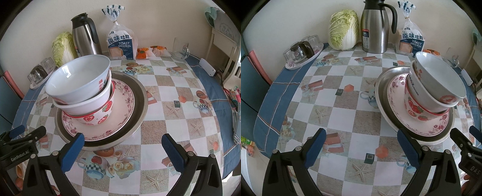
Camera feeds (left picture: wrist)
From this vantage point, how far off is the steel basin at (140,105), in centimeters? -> 18.9
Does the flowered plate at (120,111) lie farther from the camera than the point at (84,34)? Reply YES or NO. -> NO
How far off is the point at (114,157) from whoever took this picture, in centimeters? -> 18.8
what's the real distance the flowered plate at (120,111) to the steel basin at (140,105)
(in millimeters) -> 49
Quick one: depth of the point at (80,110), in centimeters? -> 12.2
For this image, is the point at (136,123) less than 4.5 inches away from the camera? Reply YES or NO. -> NO
